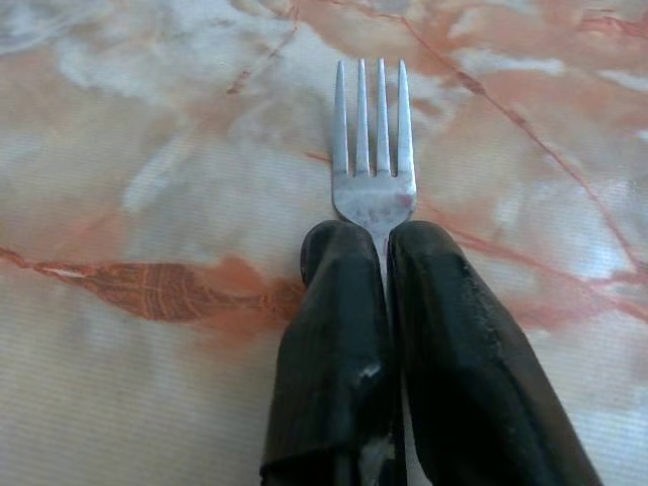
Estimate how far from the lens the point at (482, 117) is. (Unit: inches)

Depth: 5 inches.

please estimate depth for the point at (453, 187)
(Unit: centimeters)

It's roughly 11 centimeters from the lens.

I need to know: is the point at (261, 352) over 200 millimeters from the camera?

No.

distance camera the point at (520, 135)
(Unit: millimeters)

Looks like 125 millimeters.

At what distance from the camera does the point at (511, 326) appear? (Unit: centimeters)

It's about 7 centimeters away.

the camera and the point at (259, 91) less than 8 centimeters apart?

No.

